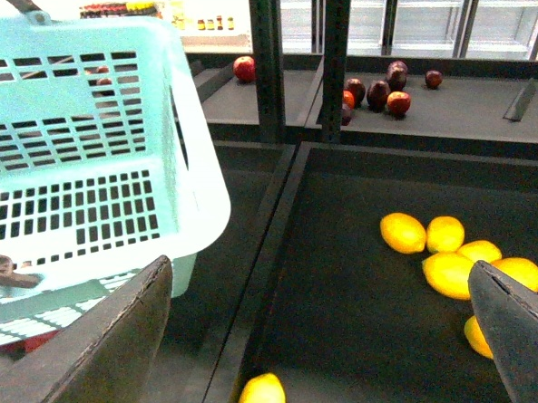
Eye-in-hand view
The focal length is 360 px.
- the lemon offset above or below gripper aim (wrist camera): down by 0.348 m
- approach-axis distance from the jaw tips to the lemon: 0.173 m
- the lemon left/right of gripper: left
